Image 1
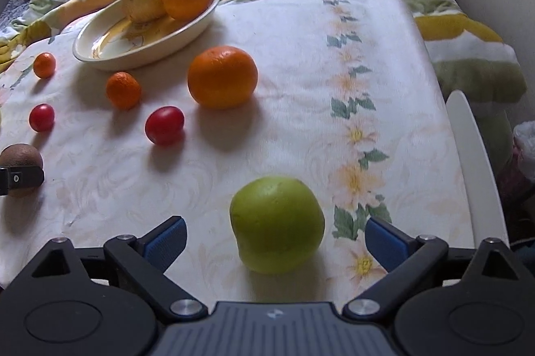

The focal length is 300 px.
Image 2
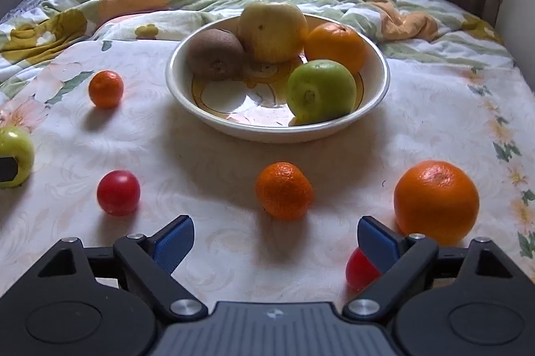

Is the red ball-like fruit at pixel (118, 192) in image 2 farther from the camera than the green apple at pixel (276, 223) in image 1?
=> yes
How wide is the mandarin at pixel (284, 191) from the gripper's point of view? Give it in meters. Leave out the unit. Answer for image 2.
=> 0.037
